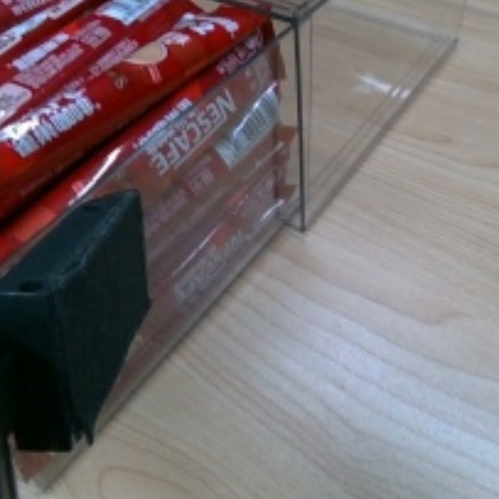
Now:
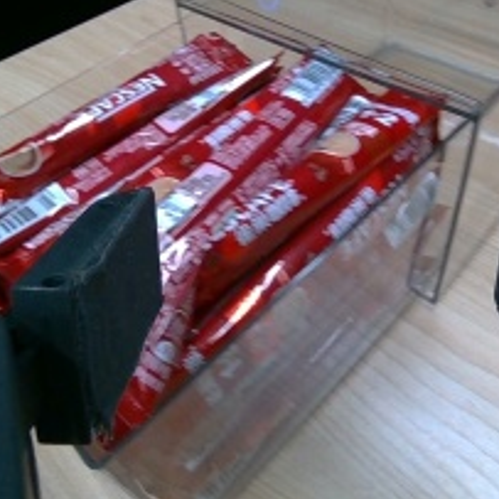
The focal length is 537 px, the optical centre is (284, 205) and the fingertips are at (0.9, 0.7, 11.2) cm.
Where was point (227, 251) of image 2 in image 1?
[2, 163]
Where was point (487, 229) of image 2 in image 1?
[357, 157]
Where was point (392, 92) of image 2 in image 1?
[223, 6]
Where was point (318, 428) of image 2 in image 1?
[180, 364]
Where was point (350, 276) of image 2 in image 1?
[177, 195]
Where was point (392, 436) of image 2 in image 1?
[256, 364]
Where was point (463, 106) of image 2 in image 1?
[283, 11]
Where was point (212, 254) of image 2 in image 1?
out of view
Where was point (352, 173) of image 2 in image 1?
[161, 82]
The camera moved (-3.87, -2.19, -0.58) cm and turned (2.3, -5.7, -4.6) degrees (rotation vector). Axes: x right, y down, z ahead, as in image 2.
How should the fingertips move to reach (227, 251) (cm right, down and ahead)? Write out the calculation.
Match in image 1: (2, 163)
Lens distortion: small
Without the rotation = (2, 163) rotated by (-2.3, 5.7, 4.6) degrees = (71, 167)
Disparity in x = 71 - 227 = -156 px
Pixels from centre = 71 - 284 = -213 px
Depth = (focal length * move right - pixels from centre * move ahead) / disparity = (537 * (-3.87) - (-213) * (-0.58)) / (-156) = (-2078.19 - 123.54) / (-156) = -2201.73 / (-156) = 14.1 cm
Right of the camera = (x - centre x) * depth / focal length = (227 - 284) * 14.1 / 537 = -1.5 cm
Down from the camera = (y - centre y) * depth / focal length = (251 - 205) * 14.1 / 537 = 1.2 cm
Offset = (right, down, depth) - fingertips = (-1.5, 1.2, 14.1) - (0.9, 0.7, 11.2) = (-2.4, 0.5, 2.9) cm
Between the fingers? no
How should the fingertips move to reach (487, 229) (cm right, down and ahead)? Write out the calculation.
Match in image 1: (357, 157)
Lens distortion: small
Without the rotation = (357, 157) rotated by (-2.3, 5.7, 4.6) degrees = (415, 186)
Disparity in x = 415 - 487 = -72 px
Pixels from centre = 415 - 284 = 131 px
Depth = (focal length * move right - pixels from centre * move ahead) / disparity = (537 * (-3.87) - 131 * (-0.58)) / (-72) = (-2078.19 - (-75.98)) / (-72) = -2002.21 / (-72) = 27.8 cm
Right of the camera = (x - centre x) * depth / focal length = (487 - 284) * 27.8 / 537 = 10.5 cm
Down from the camera = (y - centre y) * depth / focal length = (229 - 205) * 27.8 / 537 = 1.2 cm
Offset = (right, down, depth) - fingertips = (10.5, 1.2, 27.8) - (0.9, 0.7, 11.2) = (9.6, 0.5, 16.6) cm
Between the fingers? no
